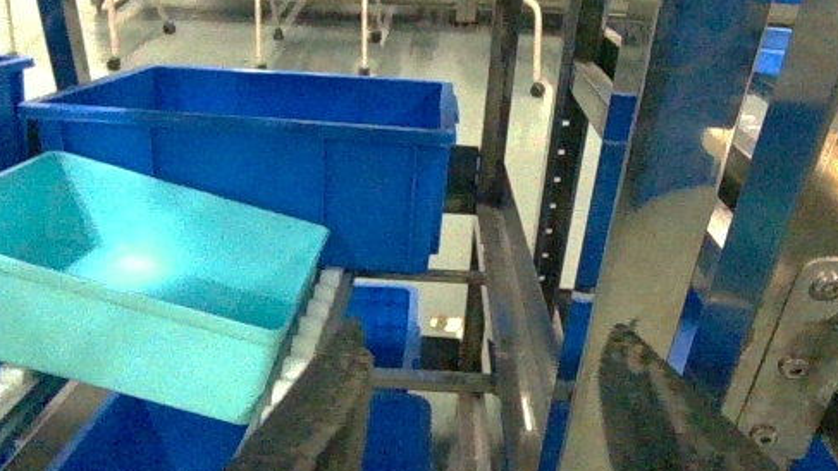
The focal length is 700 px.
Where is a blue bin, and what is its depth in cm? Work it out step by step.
Position in the image: (334, 152)
Edge pixels: (78, 153), (446, 179)
Apparent span = √((446 − 78)² + (179 − 153)²) = 369 px
Real span ≈ 41.2 cm
Depth = focal length × real span ÷ apparent span = 700 × 41.2 ÷ 369 = 78.2 cm
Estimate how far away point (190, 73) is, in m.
1.092
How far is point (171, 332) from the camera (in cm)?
54.3
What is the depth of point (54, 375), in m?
0.603
